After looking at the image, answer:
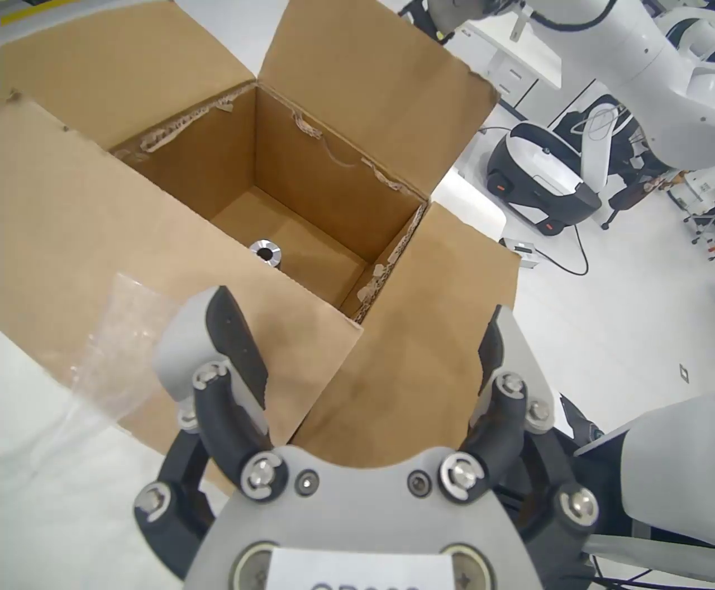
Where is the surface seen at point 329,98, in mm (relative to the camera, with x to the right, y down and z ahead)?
(-38, -211, 279)

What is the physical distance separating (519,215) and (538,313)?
2.258 feet

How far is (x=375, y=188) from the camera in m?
0.316

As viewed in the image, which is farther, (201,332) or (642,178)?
(642,178)

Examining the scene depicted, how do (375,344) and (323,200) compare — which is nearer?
(375,344)

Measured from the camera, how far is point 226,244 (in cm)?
14.2

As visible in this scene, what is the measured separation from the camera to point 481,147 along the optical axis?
74.45 inches

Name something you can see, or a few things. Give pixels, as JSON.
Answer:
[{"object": "short metal cylinder", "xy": [265, 251]}, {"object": "clear plastic bag", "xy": [112, 347]}]

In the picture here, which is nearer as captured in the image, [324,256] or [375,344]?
[375,344]

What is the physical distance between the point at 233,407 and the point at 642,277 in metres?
2.974

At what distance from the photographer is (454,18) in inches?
9.14

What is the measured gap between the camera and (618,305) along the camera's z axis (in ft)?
5.703

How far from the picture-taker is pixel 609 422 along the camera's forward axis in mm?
1342

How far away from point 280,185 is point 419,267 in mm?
249

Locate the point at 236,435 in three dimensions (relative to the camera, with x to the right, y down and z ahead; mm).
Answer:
(-32, 35, 64)

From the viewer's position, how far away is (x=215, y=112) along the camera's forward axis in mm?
252

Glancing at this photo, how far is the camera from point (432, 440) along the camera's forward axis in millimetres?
185

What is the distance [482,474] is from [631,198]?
279.4 cm
